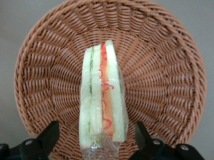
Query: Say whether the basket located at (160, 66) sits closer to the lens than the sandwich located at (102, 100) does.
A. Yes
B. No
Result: B
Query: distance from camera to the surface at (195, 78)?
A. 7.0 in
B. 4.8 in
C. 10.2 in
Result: A
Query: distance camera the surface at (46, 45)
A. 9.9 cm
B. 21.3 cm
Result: B
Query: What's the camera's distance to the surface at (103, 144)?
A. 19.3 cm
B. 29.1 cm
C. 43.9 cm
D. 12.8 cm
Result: D
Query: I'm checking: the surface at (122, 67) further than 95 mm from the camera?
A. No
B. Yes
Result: B
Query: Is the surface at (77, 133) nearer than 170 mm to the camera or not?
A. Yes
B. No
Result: B
